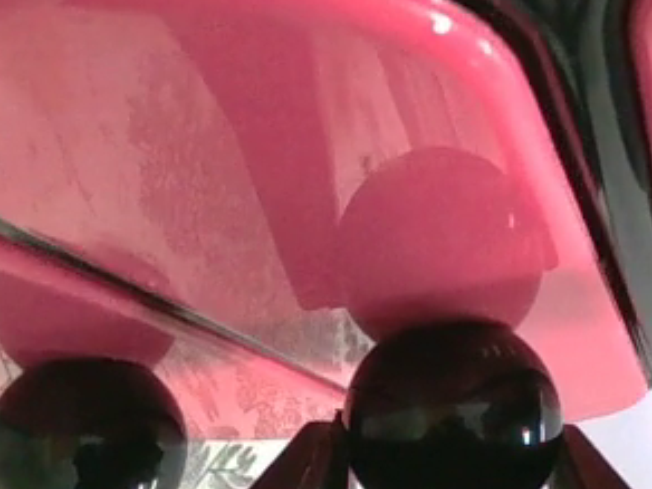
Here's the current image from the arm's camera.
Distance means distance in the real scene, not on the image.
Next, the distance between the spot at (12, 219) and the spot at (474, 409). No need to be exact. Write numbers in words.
six centimetres

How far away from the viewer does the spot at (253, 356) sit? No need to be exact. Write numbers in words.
fifteen centimetres

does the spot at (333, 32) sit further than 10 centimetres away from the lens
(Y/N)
N

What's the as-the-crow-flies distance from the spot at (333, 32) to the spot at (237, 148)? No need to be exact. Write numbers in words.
two centimetres

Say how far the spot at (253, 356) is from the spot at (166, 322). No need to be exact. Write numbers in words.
two centimetres

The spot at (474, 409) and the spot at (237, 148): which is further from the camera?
the spot at (474, 409)

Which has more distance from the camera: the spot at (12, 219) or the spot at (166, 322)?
the spot at (166, 322)

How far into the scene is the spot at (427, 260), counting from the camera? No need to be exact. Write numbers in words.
eleven centimetres

